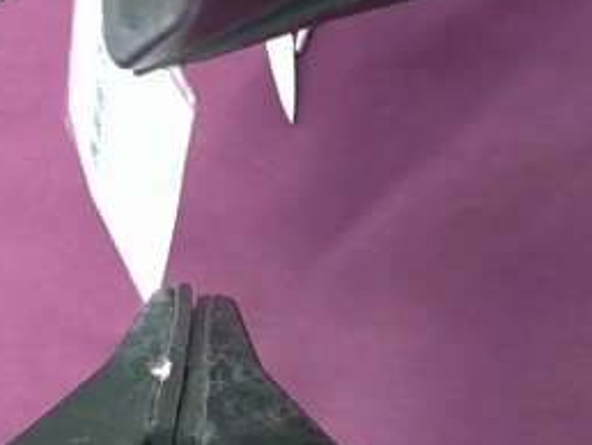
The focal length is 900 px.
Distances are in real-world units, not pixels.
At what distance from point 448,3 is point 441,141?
3.2 cm

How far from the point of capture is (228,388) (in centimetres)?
10.0

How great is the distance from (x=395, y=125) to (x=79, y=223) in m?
0.087

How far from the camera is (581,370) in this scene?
19.5 cm

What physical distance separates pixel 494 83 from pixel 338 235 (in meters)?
0.049

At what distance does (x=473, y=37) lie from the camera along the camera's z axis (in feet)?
0.681

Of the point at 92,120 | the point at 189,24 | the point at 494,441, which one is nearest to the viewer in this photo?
the point at 189,24

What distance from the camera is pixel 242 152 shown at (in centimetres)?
22.3

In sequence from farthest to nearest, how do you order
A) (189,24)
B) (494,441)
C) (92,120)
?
(494,441) > (92,120) > (189,24)

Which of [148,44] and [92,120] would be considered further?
[92,120]

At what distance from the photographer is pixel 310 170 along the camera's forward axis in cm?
21.7

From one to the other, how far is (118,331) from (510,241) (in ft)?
0.328

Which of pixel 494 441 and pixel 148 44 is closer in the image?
pixel 148 44

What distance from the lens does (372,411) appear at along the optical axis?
0.208m

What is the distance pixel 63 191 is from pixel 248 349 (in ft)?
0.453

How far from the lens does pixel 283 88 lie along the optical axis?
0.721 feet

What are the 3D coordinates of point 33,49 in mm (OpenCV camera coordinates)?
(-74, -48, 246)

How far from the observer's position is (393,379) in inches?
8.15

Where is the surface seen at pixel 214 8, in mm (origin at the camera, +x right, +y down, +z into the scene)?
(-8, -20, 84)

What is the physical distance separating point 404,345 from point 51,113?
11.4cm

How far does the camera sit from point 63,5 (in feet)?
0.799

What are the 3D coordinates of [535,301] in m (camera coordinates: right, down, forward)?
(0.052, 0.017, 0.199)
